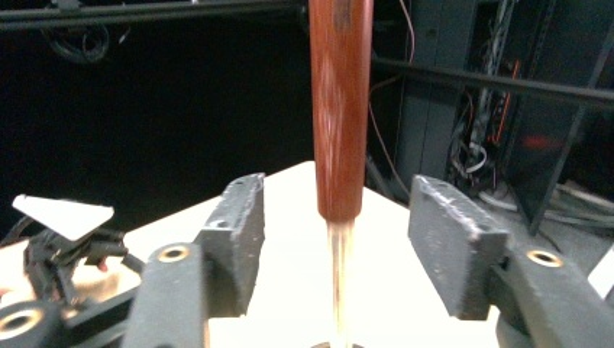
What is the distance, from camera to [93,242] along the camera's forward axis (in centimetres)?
41.8

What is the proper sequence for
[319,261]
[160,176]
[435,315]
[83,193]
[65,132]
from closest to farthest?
1. [435,315]
2. [319,261]
3. [65,132]
4. [83,193]
5. [160,176]

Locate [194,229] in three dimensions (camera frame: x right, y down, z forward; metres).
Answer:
(-0.199, 0.100, 0.560)

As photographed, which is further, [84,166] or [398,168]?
[398,168]

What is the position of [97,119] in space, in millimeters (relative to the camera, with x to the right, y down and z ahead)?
(-649, -169, 973)

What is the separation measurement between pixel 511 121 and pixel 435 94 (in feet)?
2.122

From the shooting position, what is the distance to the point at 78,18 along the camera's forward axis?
81.5cm

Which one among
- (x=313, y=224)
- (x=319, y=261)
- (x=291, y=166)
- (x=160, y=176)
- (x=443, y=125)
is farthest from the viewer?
(x=291, y=166)

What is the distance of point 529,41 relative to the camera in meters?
1.576

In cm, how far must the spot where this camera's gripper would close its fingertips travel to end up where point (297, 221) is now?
46.7

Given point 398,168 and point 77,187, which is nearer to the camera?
point 77,187

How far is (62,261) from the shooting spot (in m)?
0.379

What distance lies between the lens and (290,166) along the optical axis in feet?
4.959

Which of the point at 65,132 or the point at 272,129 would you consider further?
the point at 272,129

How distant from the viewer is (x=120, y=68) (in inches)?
37.86

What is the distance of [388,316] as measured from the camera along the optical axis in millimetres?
392

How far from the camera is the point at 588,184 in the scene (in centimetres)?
179.1

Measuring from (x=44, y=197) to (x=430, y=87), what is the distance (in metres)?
1.442

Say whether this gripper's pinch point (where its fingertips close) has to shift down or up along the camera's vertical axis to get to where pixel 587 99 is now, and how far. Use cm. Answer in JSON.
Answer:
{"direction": "up", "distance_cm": 20.6}

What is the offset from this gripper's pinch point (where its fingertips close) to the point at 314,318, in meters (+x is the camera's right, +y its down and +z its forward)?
(0.002, 0.175, 0.284)

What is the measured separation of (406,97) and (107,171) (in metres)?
1.225

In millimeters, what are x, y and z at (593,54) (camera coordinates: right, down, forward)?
(974, -406, 1065)

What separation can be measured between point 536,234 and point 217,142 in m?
1.529

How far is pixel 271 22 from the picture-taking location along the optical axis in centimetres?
120.2

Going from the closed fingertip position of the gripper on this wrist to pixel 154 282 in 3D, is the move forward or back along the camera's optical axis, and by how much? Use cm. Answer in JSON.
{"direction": "back", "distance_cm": 5.4}

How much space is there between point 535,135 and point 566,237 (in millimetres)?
518

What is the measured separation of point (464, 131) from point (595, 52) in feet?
1.881
